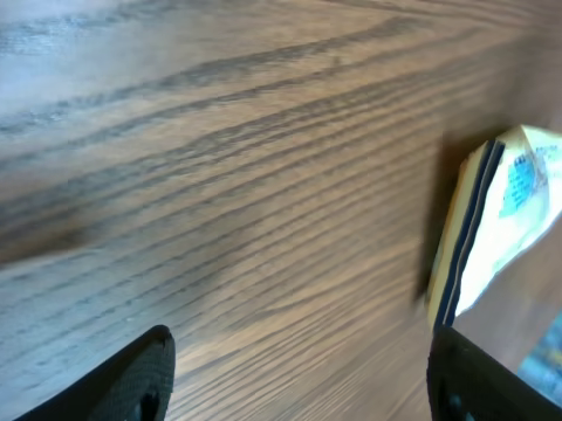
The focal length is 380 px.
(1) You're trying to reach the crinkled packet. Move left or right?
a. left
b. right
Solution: b
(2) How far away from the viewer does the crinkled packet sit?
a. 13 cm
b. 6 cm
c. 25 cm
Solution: c
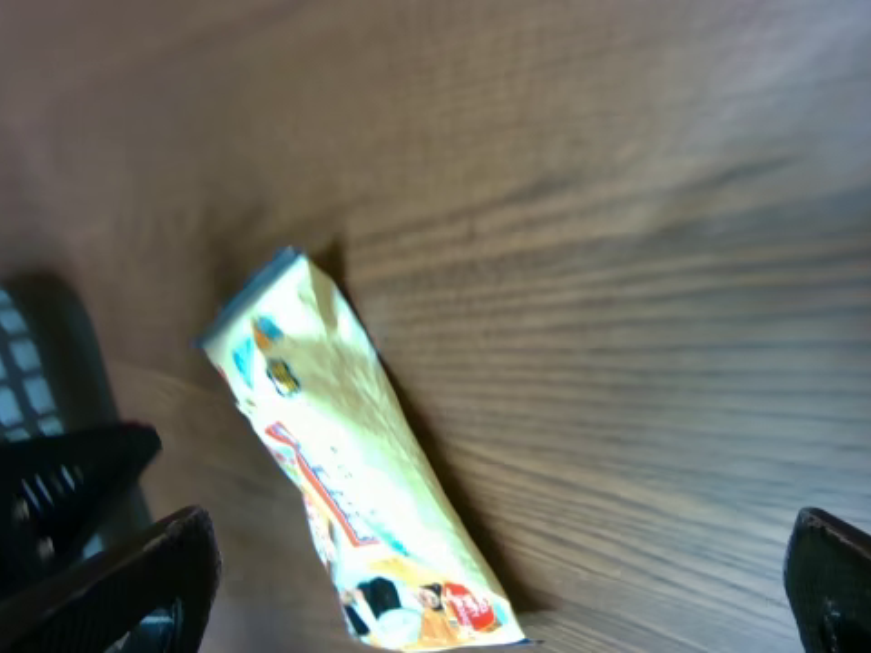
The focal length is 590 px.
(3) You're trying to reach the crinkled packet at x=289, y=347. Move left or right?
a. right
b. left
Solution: b
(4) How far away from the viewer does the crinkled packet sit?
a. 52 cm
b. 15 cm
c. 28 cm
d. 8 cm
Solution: c
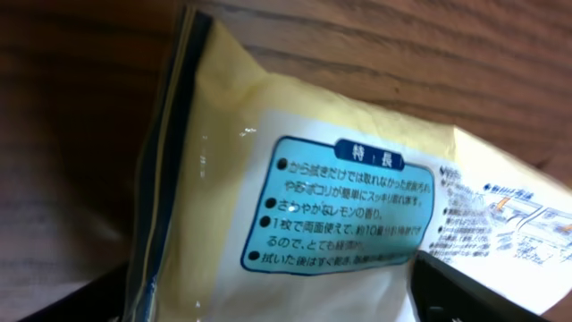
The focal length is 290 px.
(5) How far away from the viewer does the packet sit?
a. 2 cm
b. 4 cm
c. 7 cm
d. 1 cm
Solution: c
